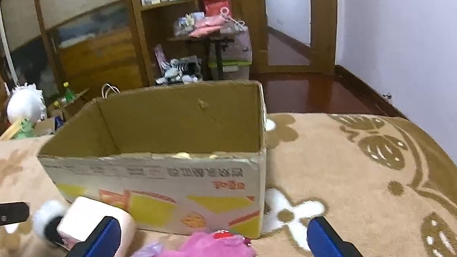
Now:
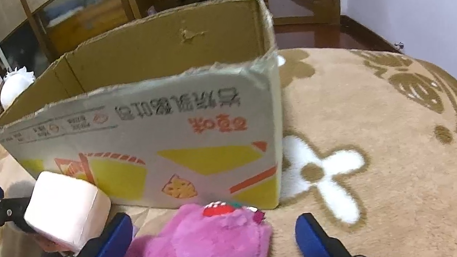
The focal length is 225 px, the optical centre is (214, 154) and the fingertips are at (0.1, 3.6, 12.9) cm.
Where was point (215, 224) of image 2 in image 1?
[221, 243]
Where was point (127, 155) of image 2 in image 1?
[165, 196]
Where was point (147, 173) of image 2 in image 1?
[175, 208]
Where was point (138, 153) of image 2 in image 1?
[174, 195]
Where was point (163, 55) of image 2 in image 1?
[181, 116]
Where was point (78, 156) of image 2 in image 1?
[122, 191]
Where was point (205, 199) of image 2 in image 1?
[211, 229]
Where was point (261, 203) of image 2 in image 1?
[248, 234]
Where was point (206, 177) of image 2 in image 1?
[215, 214]
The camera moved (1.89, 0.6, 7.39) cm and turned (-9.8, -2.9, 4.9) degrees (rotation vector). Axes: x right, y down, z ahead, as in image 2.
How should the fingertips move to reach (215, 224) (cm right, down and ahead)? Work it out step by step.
Same point in image 1: (221, 243)
Lens distortion: too large to triangulate
Depth ≈ 10.4 cm
Right of the camera ≈ 0.1 cm
Down from the camera ≈ 3.4 cm
Offset = (right, down, depth) − fingertips = (0.1, 3.4, 10.4) − (0.1, 3.6, 12.9) = (0.0, -0.2, -2.5) cm
Would the fingertips close on that exact spot? yes
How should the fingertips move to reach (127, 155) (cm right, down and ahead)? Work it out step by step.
Same point in image 1: (165, 196)
Lens distortion: small
Corrected for the turn = (165, 196) rotated by (9.8, 2.9, -4.9) degrees = (180, 160)
Shift in x = 180 − 127 = 53 px
Pixels from centre = 180 − 214 = -34 px
Depth = (focal length × move right − pixels from centre × move ahead) ÷ shift = (225 × 1.89 − (-34) × 7.39) ÷ 53 = (425.25 − (-251.26)) ÷ 53 = 676.51 ÷ 53 = 12.8 cm
Right of the camera ≈ -5.2 cm
Down from the camera ≈ 0.1 cm
Offset = (right, down, depth) − fingertips = (-5.2, 0.1, 12.8) − (0.1, 3.6, 12.9) = (-5.3, -3.5, -0.1) cm
Would the fingertips close on that exact spot? no
